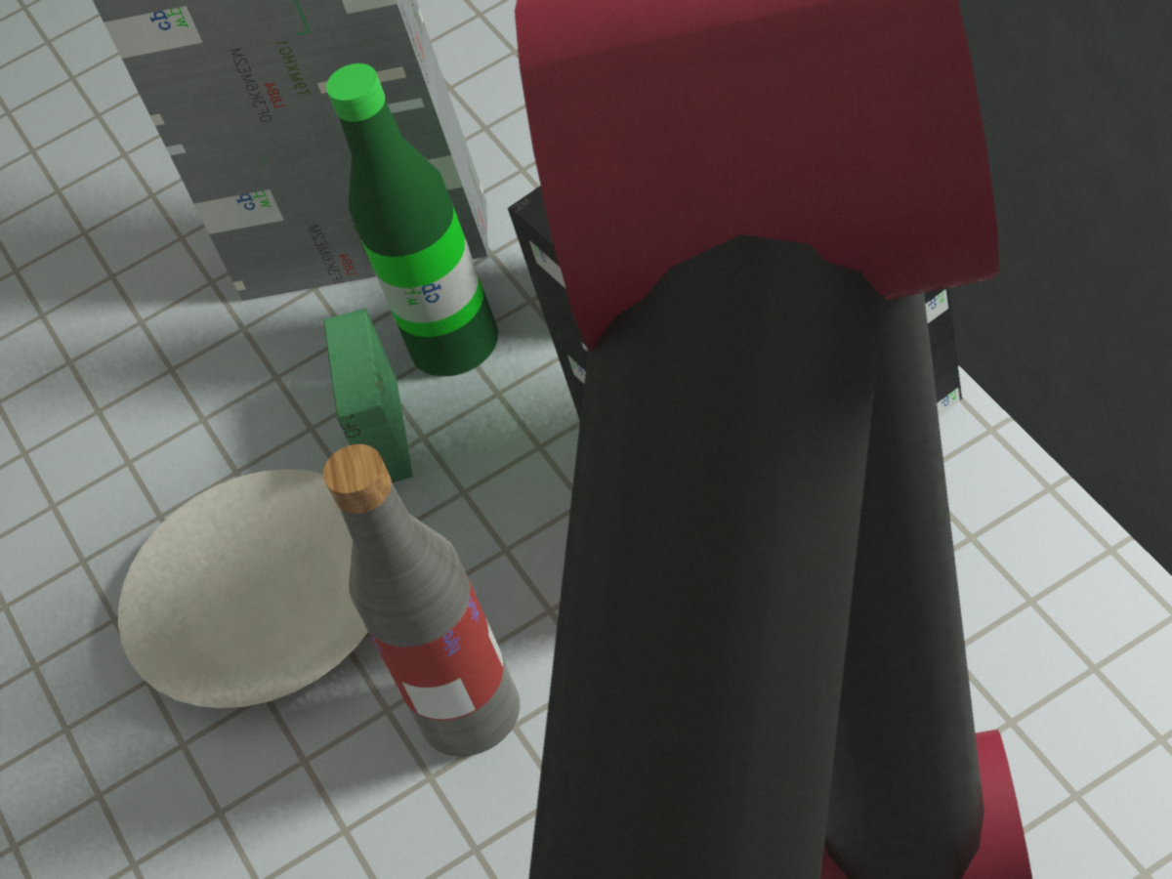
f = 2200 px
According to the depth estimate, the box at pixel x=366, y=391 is 4.4 ft from the camera.
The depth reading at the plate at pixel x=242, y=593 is 4.4 ft.
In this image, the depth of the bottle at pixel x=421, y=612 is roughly 3.7 ft.
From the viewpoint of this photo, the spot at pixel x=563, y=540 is 4.3 ft away.
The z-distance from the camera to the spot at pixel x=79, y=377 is 4.9 ft.
